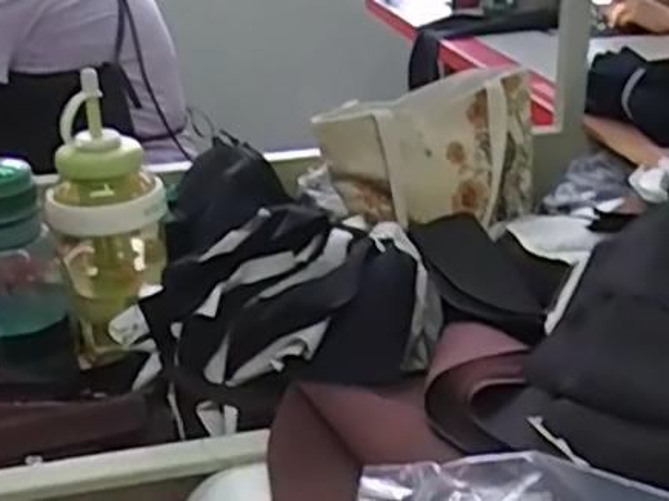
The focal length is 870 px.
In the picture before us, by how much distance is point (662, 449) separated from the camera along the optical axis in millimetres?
503

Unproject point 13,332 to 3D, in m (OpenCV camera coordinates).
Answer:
(-0.265, 0.068, 0.714)

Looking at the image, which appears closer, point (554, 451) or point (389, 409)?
point (554, 451)

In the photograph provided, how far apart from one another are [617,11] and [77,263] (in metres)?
1.231

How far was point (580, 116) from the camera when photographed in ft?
3.776

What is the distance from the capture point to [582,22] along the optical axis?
3.611 feet

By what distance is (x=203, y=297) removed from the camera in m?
0.632

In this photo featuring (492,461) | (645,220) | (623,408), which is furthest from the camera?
(645,220)

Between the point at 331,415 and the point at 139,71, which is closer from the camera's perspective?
the point at 331,415

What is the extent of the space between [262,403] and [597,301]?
24.5 cm

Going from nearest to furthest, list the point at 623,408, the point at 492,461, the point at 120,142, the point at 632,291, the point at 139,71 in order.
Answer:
the point at 492,461 → the point at 623,408 → the point at 632,291 → the point at 120,142 → the point at 139,71

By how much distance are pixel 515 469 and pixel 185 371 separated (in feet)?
0.891

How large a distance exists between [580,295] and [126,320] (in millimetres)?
378

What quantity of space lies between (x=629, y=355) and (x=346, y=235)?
28.3 centimetres

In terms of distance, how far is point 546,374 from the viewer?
564 millimetres

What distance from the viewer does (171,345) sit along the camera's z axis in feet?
2.062

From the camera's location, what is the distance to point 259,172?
3.301 ft

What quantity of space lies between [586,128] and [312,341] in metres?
0.686

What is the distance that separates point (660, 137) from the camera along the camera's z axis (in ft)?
3.607

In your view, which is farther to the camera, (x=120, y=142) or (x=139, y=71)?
(x=139, y=71)

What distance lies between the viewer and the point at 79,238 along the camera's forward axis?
823 millimetres

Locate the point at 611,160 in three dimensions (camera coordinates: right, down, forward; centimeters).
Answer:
(35.5, -11.6, 112.1)

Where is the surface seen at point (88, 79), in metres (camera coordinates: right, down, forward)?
(-0.225, -0.157, 0.793)
